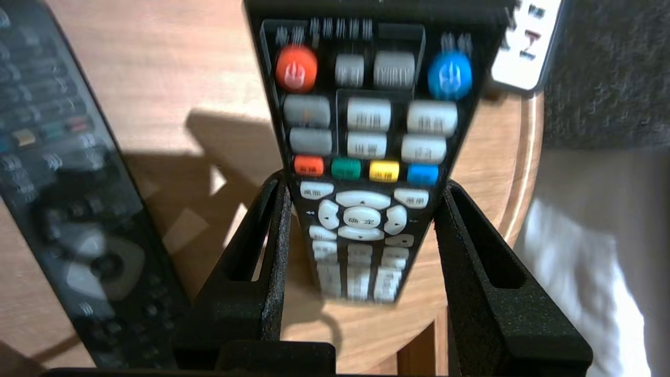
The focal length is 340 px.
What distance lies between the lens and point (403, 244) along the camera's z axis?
0.452 feet

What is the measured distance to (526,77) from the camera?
7.78 inches
